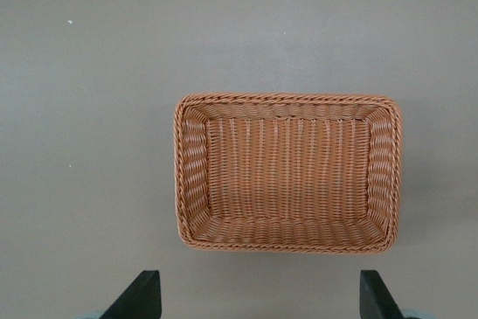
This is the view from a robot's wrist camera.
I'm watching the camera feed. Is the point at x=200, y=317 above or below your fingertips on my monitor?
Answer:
below
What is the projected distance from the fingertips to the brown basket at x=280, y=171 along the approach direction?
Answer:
0.413 m
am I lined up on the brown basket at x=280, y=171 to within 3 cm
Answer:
yes
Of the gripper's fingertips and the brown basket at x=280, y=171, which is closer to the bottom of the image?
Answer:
the gripper's fingertips
